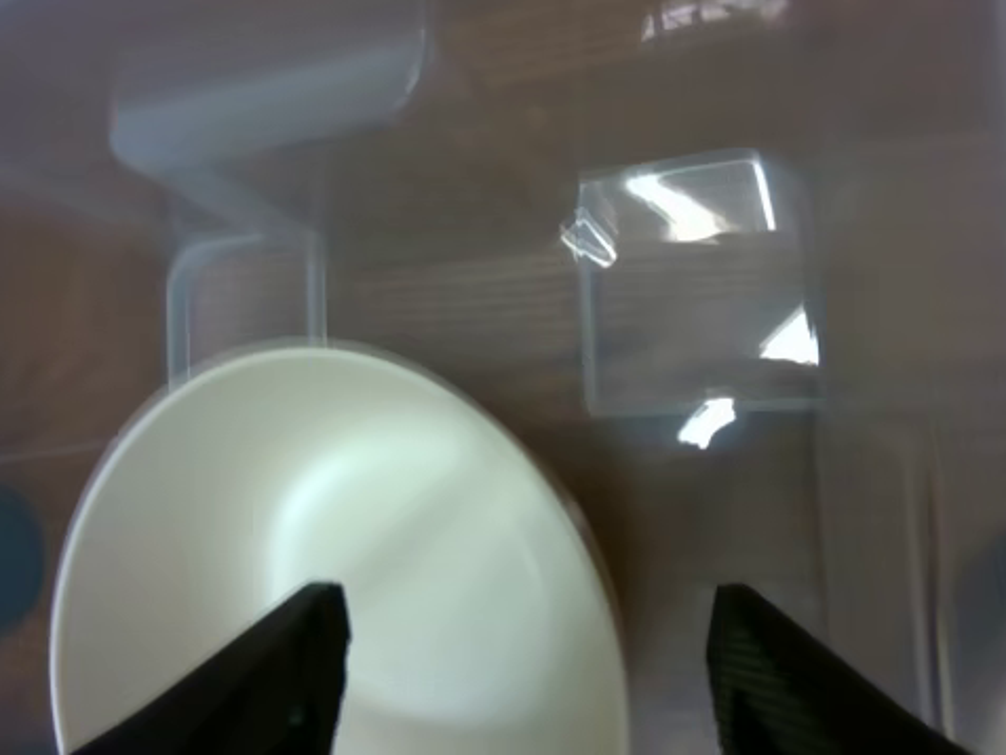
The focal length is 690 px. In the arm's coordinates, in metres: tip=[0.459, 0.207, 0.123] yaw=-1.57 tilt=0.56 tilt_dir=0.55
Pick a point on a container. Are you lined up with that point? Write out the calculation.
Container: at (713, 218)
Going straight down, the gripper lands at: (644, 500)
Gap right in the picture ≈ 0.022 m
Gap up in the picture ≈ 0.087 m
Picture right, in the arm's axes = (cos(yaw), sin(yaw)) = (cos(-1.57), sin(-1.57)) = (0.001, -1.000)
Picture up, in the arm's axes = (-sin(yaw), cos(yaw)) = (1.000, 0.001)
Move = gap right * picture right + gap up * picture up = 0.022 * (0.001, -1.000) + 0.087 * (1.000, 0.001) = (0.087, -0.022) m
Goal = tip + move = (0.459, 0.207) + (0.087, -0.022) = (0.546, 0.185) m
Distance to move = sqrt(0.087^2 + (-0.022)^2) = 0.090 m
Lined up (within 0.02 m)? 0.090 >= 0.02, so no
